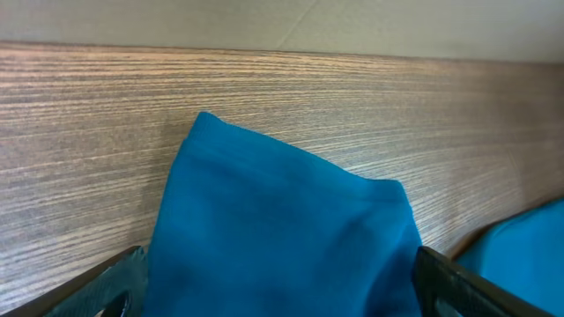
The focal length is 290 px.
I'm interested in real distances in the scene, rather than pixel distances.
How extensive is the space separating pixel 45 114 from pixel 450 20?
30.4 centimetres

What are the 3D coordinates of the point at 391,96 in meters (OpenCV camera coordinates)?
(0.103, -0.059, 0.269)

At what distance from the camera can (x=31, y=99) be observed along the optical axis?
0.135 m

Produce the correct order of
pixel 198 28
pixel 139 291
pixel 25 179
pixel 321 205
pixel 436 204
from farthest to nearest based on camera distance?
pixel 436 204 → pixel 321 205 → pixel 198 28 → pixel 25 179 → pixel 139 291

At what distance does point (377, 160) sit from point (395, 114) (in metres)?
0.058

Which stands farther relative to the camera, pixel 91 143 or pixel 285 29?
pixel 285 29

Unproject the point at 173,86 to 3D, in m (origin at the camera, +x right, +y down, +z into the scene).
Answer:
(-0.066, -0.043, 0.171)

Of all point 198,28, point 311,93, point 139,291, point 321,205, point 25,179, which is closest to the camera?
point 139,291

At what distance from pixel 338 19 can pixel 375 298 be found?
191mm

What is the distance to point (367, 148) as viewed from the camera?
23.2 cm

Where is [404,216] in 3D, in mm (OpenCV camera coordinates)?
(93, 43, 216)

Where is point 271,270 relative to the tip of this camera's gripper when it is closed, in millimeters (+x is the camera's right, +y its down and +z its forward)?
(-5, 31, 69)

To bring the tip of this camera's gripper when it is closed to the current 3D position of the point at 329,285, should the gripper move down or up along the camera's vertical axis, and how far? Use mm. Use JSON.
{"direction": "down", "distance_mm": 45}

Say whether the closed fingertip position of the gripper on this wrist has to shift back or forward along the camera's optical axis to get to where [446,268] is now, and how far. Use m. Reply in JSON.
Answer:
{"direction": "back", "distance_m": 0.018}

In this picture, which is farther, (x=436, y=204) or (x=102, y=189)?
(x=436, y=204)

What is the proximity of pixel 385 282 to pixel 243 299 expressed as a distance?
0.100 m

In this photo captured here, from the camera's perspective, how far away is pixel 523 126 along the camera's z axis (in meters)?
0.394

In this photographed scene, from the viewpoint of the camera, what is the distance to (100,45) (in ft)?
0.515

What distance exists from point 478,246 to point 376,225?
0.419 feet

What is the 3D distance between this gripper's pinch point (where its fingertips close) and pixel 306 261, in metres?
0.087

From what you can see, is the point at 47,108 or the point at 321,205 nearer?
the point at 47,108

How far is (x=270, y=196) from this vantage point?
17.6 centimetres

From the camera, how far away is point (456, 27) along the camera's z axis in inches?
10.60

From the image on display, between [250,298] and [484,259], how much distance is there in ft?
0.711

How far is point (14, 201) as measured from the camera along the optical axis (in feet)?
0.399

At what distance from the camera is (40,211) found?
0.125 m

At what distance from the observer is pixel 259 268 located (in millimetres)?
161
